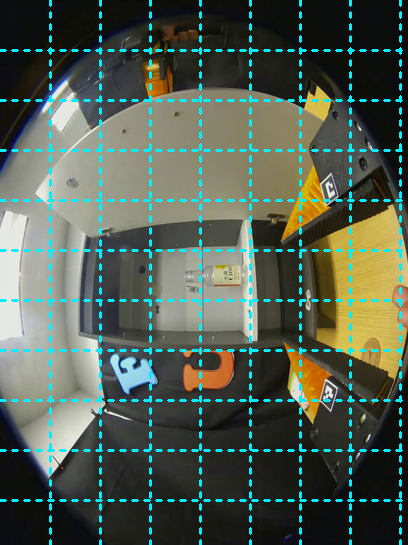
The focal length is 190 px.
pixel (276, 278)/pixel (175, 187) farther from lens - Pixel (276, 278)
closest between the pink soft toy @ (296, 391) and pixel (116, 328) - The pink soft toy @ (296, 391)
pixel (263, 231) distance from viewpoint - 23 inches
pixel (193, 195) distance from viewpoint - 16 inches
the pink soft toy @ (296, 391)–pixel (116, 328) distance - 37 inches
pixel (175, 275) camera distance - 31 inches
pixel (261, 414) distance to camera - 30 inches
